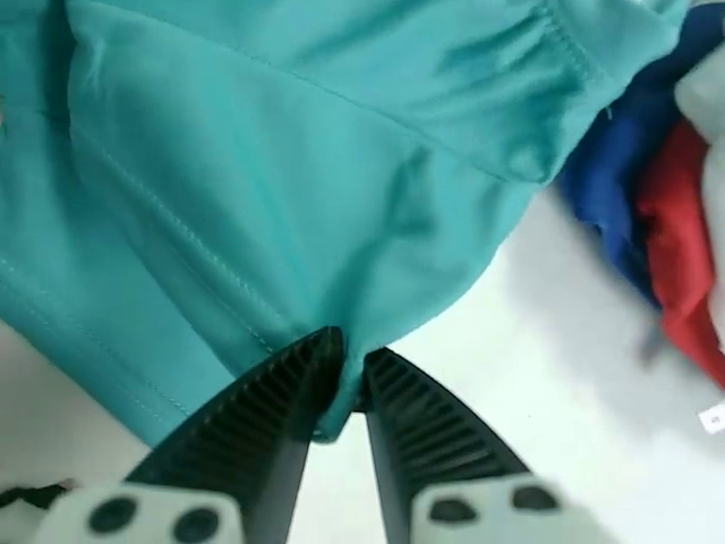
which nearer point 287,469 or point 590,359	Point 287,469.
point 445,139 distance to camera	17.3 centimeters.
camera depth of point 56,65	14.3 centimeters.
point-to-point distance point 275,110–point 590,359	15.5 centimeters.
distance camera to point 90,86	14.0 centimeters.
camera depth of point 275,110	15.8 centimeters.
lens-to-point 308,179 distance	16.2 centimeters.
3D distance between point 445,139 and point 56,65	11.8 centimeters.
